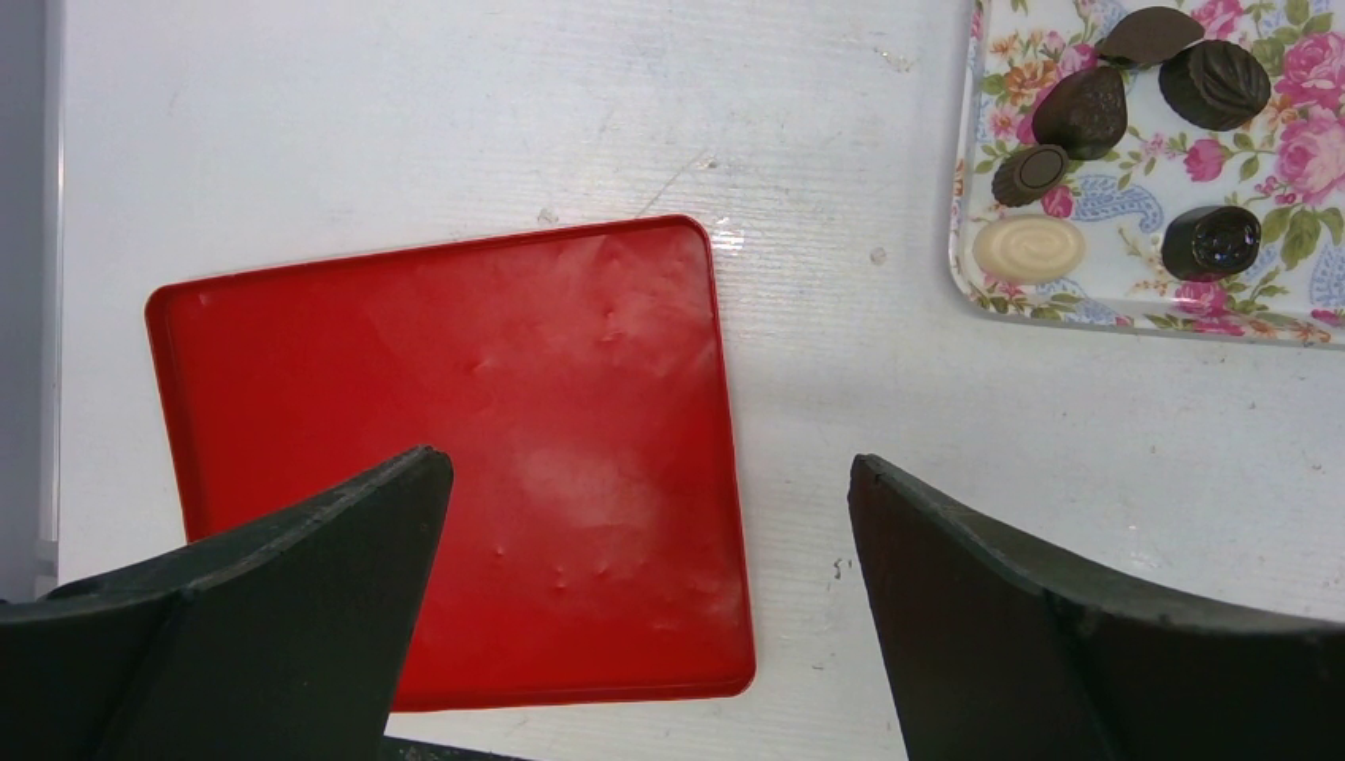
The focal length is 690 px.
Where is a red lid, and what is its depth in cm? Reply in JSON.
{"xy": [521, 349], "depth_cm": 29.5}
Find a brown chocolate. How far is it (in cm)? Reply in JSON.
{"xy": [1030, 173], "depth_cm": 25.1}
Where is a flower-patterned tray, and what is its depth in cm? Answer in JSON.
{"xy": [1268, 167], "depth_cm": 25.4}
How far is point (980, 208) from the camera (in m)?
0.27
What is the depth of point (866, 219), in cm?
27.6
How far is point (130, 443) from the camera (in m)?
0.32
